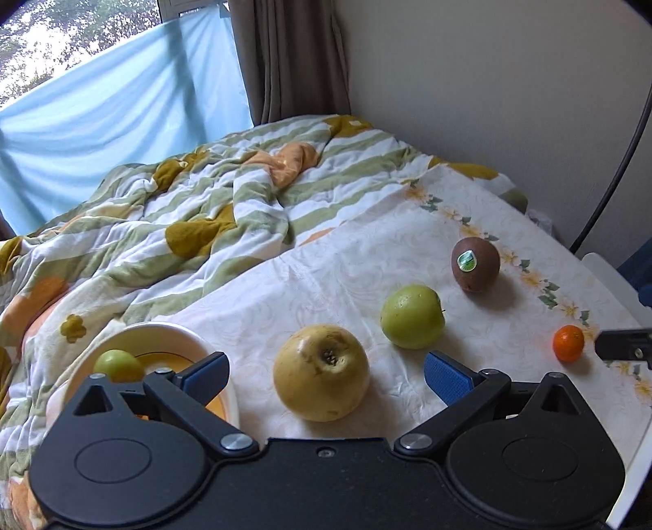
Operator: Tell me how far into the scene the yellow apple at <320, 372> sits, measured from the camera. [inches] Roughly is fine.
Robot: 7 in
Operator: How wide must the gripper open to fit around the green apple at <413, 316>, in inches? Roughly is fine.
Robot: 2 in
Operator: Given the white cloth and the blue sheet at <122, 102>, return the one farther from the camera.
Robot: the blue sheet
Operator: What's the 3D distance the yellow apple at <320, 372> to the bowl at <179, 338>, in inches? Roughly is fine.
Robot: 5 in
Operator: distance from camera to the kiwi, in inches? Roughly is fine.
Robot: 10 in
Operator: From the camera, how far is the green fruit, in inches? Roughly is fine.
Robot: 8 in
Operator: Could you check which is nearer to the camera, the striped quilt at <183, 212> or the bowl?
Robot: the bowl
Operator: Planning a pinch grasp on the yellow apple at <320, 372>: how wide is it, in inches? Roughly is fine.
Robot: 3 in
